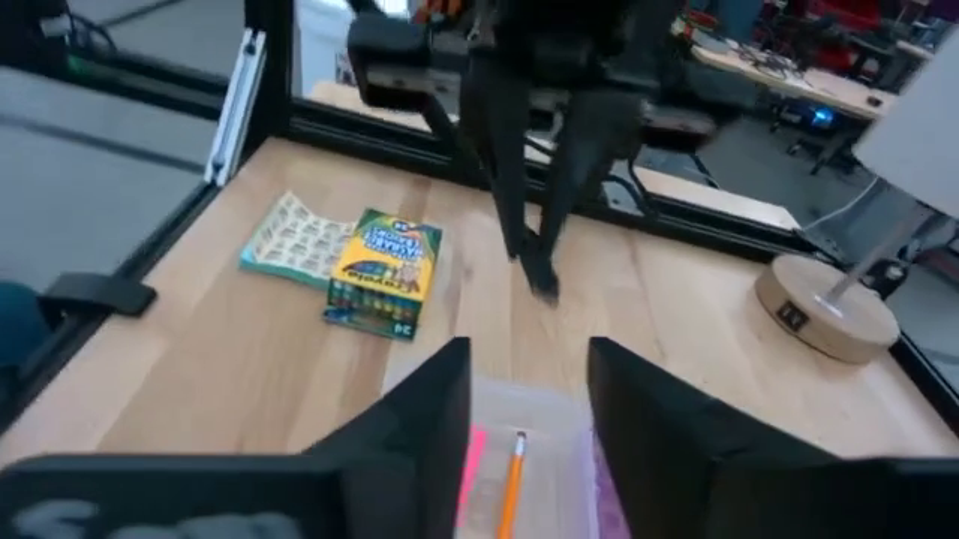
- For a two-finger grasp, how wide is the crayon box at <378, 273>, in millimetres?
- Just about 74 millimetres.
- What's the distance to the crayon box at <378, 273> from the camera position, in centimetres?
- It's about 37.5 centimetres away.
